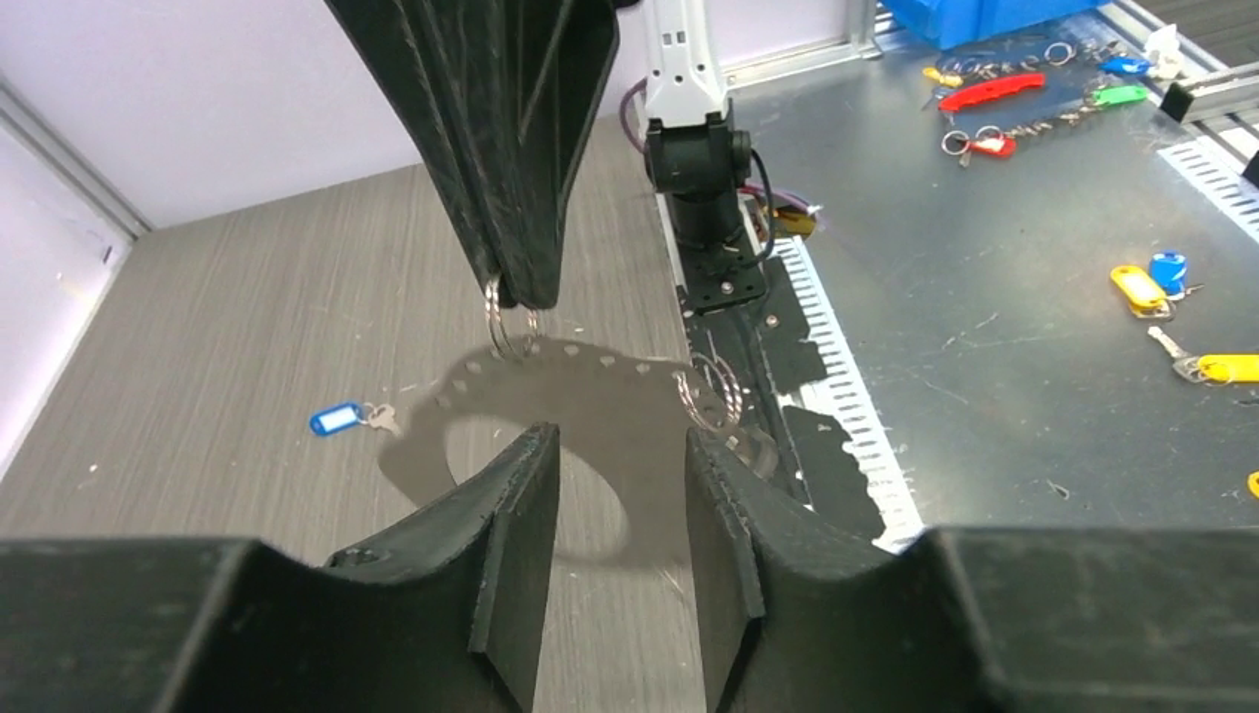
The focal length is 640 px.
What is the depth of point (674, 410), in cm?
53.0
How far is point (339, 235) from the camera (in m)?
0.783
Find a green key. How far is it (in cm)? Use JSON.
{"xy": [1117, 95], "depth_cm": 63.8}
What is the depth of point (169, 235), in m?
0.865
